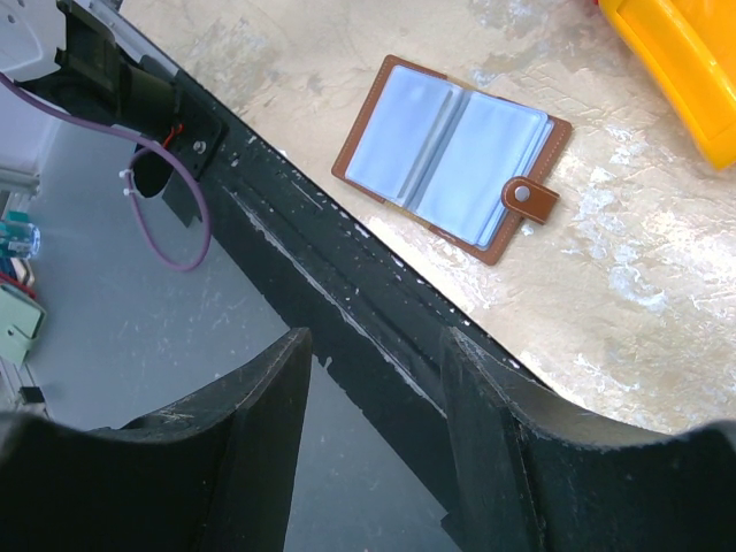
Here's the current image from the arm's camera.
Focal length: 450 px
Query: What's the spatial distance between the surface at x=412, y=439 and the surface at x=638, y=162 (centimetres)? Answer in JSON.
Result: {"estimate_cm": 23.5}
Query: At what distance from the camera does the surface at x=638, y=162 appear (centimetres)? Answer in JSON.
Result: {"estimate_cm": 26.6}
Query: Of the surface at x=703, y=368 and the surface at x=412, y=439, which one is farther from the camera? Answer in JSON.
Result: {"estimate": "surface at x=412, y=439"}
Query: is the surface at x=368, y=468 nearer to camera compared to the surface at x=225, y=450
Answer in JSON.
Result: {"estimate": false}
